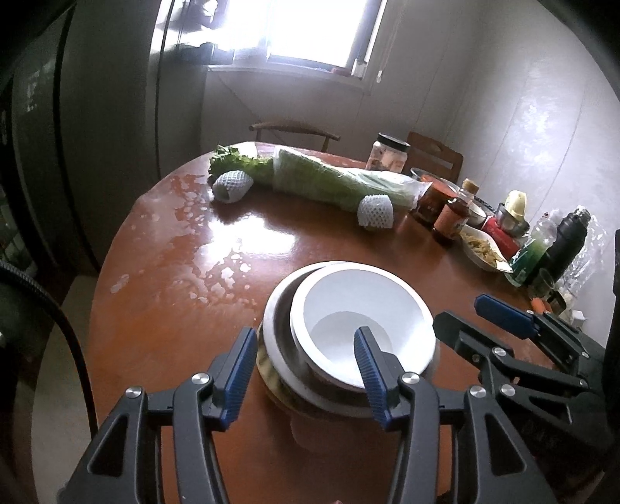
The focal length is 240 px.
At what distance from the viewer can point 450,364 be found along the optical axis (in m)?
0.25

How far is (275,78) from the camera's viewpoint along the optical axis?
3.145 feet

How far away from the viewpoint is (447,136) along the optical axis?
47.73 inches

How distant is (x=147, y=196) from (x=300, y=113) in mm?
1103

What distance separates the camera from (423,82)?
0.96 m

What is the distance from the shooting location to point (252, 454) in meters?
0.15

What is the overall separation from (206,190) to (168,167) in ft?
2.09

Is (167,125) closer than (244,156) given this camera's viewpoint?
No

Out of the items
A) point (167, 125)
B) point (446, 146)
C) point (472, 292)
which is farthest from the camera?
point (446, 146)

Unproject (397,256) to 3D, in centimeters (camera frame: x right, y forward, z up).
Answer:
(15.4, 38.5, 2.5)

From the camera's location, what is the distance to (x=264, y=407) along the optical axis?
180 millimetres

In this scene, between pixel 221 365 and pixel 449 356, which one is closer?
pixel 221 365

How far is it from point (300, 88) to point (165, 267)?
125.7 centimetres

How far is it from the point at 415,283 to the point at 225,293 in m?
0.28

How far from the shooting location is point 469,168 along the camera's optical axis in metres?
1.08

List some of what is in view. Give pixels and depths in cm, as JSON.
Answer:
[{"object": "white bowl", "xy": [360, 306], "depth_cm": 21.5}, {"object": "wider metal bowl", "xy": [277, 330], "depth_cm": 16.6}, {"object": "round brown table", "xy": [163, 279], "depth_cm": 24.5}]

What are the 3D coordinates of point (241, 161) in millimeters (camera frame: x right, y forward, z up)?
(-118, 384, 195)

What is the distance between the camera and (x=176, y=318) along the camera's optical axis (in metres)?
0.22
